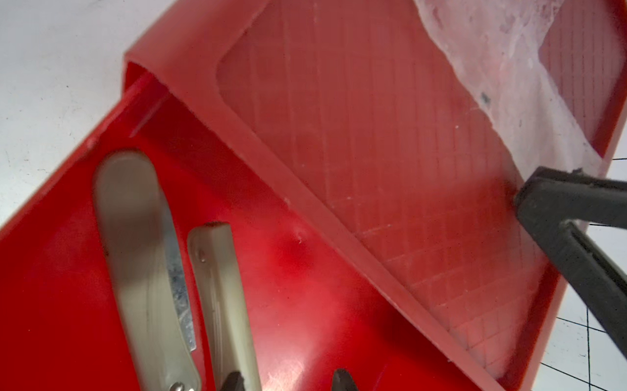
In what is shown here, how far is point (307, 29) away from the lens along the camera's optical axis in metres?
0.083

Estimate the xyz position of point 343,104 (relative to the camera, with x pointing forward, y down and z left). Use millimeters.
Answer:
(91, -23, -8)

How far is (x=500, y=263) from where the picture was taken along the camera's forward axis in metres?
0.139

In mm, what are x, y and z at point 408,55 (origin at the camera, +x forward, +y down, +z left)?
(104, -40, -28)

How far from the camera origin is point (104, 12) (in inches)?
9.28

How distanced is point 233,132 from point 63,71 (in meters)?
0.236

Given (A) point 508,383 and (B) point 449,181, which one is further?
(A) point 508,383

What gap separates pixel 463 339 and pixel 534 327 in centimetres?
5.0

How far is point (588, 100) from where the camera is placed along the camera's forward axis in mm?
179

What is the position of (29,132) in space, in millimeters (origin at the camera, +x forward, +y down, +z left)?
(211, -42, 201)

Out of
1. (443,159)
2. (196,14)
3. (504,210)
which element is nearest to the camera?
(196,14)

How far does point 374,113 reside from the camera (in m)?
0.097

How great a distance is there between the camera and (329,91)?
8.8 cm

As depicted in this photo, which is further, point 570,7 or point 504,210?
point 570,7

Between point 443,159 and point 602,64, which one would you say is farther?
point 602,64

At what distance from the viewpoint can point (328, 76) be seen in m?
0.087

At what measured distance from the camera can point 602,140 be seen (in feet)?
0.611

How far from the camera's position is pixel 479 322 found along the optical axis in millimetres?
130

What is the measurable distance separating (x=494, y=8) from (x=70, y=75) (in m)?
0.263

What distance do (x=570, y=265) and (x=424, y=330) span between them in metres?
0.066

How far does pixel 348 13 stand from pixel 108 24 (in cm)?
23.6

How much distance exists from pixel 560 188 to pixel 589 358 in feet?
1.739

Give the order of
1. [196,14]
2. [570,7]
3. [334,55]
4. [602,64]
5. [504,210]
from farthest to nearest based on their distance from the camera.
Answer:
[602,64] → [570,7] → [504,210] → [334,55] → [196,14]
